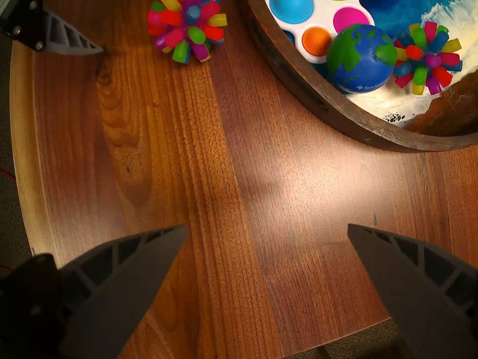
The round tray seen at (x=454, y=124) gets reached by a sideways scan starting at the image centre if the scan goes which way, right or left? Right.
Counting pixel columns from the left edge, does the round tray seen at (x=454, y=124) come after the middle column? Yes.
